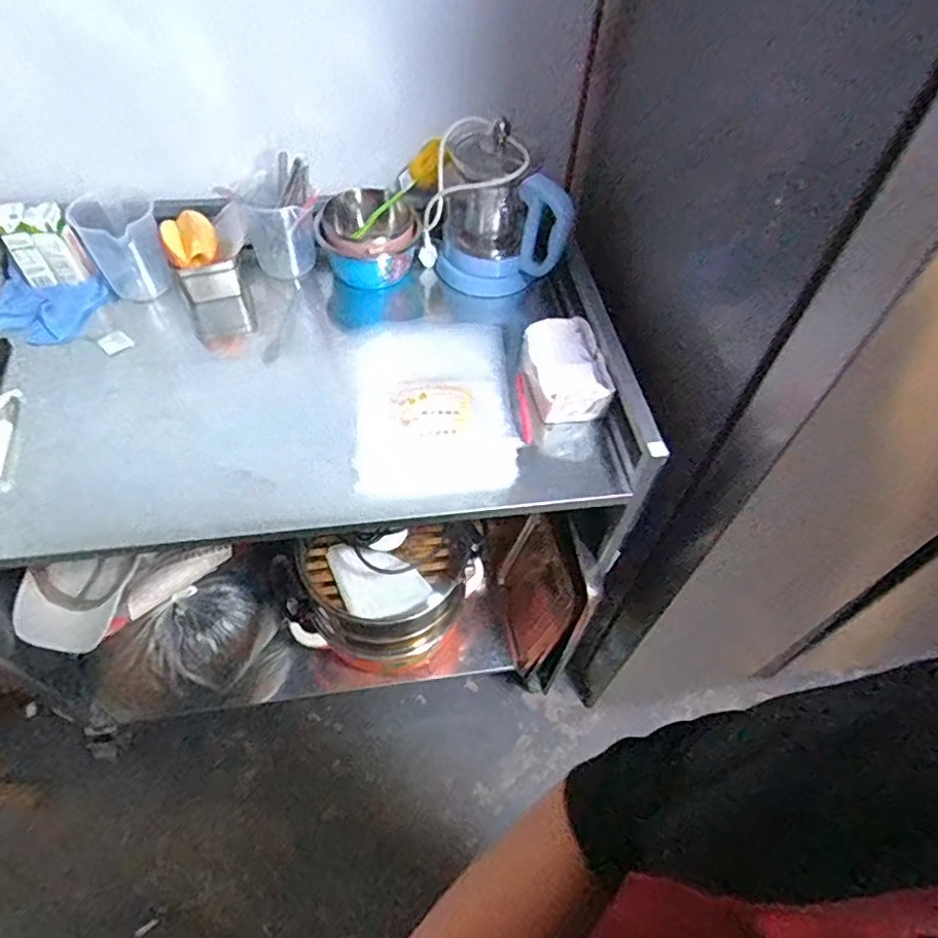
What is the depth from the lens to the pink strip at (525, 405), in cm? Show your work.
Edge pixels: (521, 374), (528, 444)
Real size parallel to the image plane ≈ 10.4 cm
Size in pixels = √((528 − 521)² + (444 − 374)²) = 70 px
Focal length ≈ 600 px
Depth = focal length × real size / size in pixels = 600 × 10.4 / 70 = 89.1 cm
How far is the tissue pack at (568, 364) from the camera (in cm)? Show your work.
Edge pixels: (568, 318), (568, 424)
Real size parallel to the image plane ≈ 15.6 cm
Size in pixels = 424 − 318 = 106 px
Depth = focal length × real size / size in pixels = 600 × 15.6 / 106 = 88.3 cm
